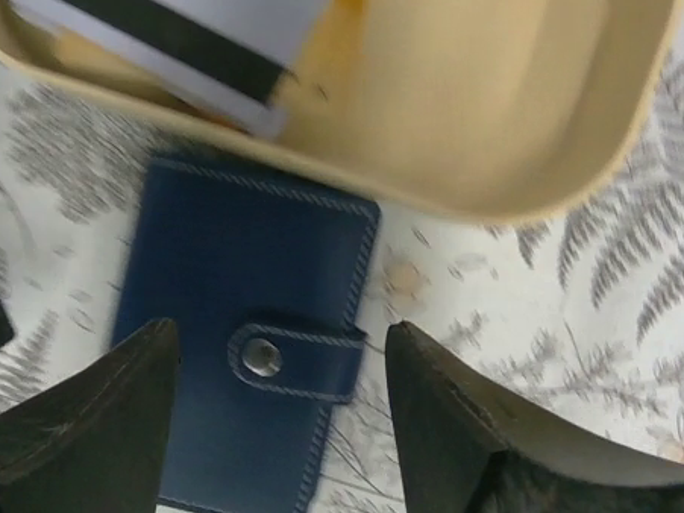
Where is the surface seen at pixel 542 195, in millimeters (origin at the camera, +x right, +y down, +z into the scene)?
(54, -17, 186)

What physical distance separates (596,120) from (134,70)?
13.0cm

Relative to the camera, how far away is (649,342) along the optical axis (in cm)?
22.0

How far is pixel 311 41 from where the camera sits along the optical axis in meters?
0.18

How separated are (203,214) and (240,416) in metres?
0.06

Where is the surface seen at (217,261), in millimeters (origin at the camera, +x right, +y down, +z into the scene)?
(-37, 2, 192)

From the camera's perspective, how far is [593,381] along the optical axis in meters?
0.22

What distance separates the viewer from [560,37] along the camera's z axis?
20.8 cm

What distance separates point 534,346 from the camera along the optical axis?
21.8 cm

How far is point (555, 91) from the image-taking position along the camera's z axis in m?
0.21

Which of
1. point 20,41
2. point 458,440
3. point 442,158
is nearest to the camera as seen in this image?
point 458,440

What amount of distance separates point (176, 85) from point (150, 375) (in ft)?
0.31

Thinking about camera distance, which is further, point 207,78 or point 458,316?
point 458,316

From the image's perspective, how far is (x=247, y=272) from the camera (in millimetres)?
192

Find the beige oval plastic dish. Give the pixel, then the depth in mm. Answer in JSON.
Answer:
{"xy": [577, 69], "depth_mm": 208}

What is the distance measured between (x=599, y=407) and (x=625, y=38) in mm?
114

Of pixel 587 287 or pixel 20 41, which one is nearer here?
pixel 20 41

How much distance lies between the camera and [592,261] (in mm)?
217
